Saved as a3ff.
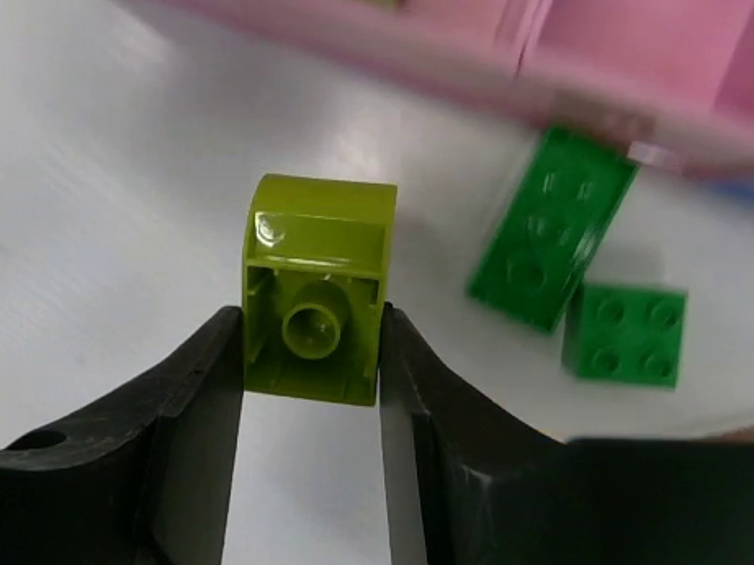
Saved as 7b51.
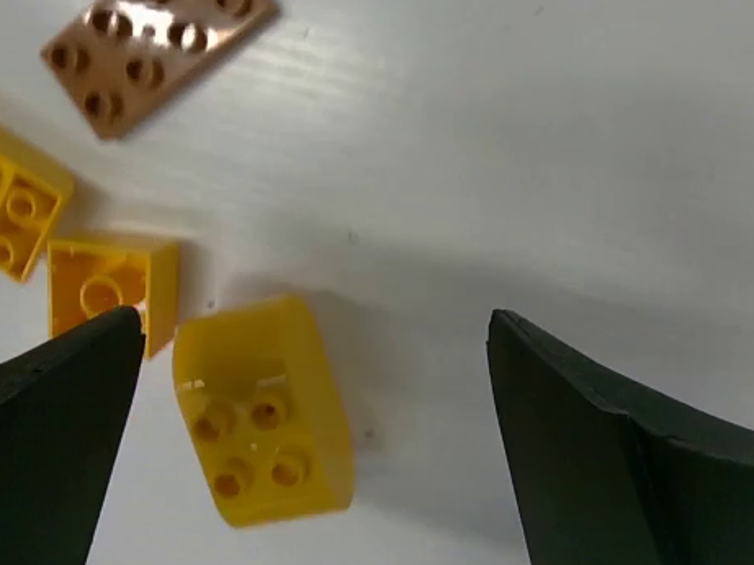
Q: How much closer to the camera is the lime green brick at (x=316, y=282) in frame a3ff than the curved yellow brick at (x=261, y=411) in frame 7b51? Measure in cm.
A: 2.6 centimetres
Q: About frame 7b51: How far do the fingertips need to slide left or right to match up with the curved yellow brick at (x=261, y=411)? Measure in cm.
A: left: 1.3 centimetres
